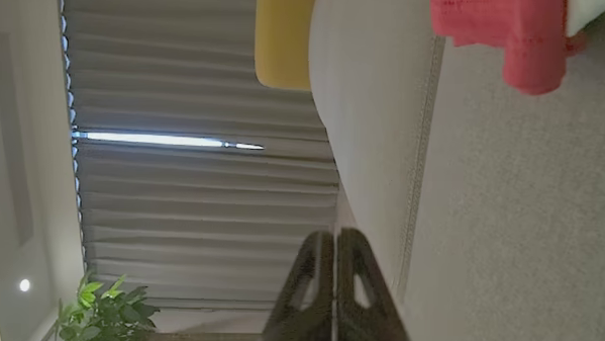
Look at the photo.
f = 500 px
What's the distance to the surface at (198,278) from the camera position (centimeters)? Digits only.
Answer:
419.4
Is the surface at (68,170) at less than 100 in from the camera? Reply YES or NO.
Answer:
NO
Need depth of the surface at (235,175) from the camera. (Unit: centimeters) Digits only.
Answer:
393.1
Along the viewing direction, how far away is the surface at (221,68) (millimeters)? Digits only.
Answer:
3672
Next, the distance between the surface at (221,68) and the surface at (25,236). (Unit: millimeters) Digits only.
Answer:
1919
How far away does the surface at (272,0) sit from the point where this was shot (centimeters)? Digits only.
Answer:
267.2
